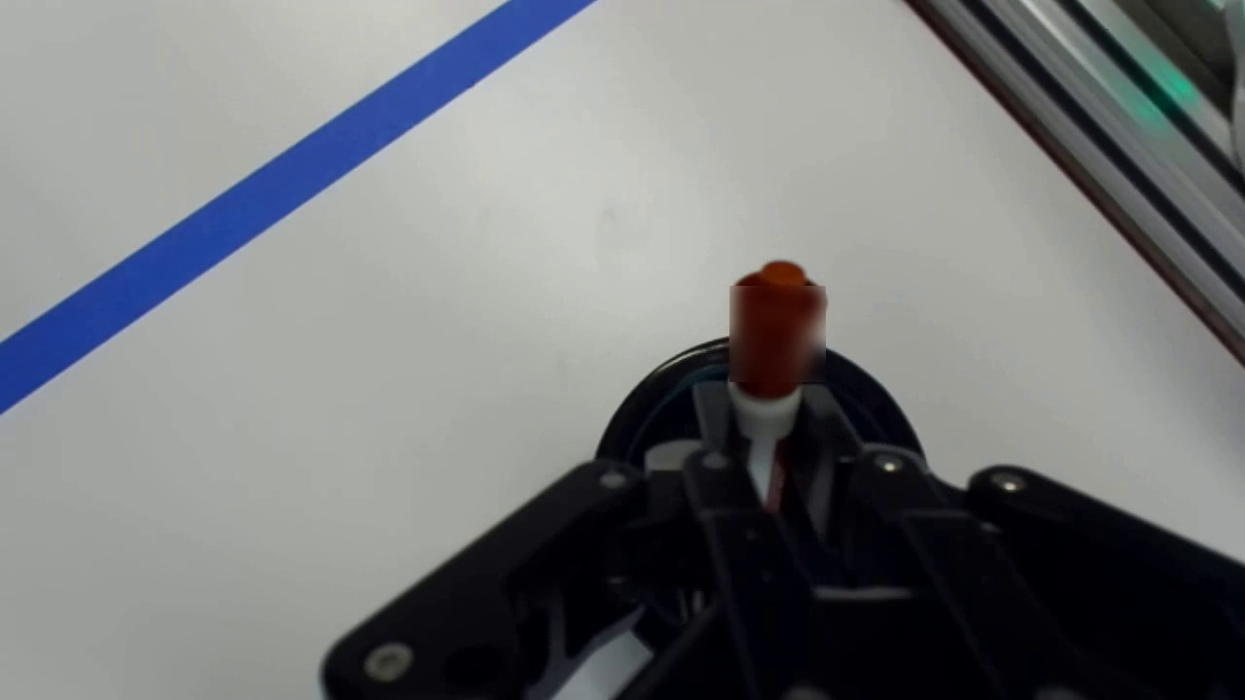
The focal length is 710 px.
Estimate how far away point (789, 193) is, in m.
0.32
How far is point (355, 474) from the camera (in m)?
0.28
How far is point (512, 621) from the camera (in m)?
0.09
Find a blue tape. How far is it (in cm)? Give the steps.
Pixel: (41, 351)
Edges: (266, 163), (297, 207)
Size in pixels = √((297 - 266)² + (207 - 163)²) = 54 px
Actual size ≈ 2.3 cm
Distance from the camera = focal length × actual size / size in pixels = 710 × 2.3 / 54 = 30.2 cm
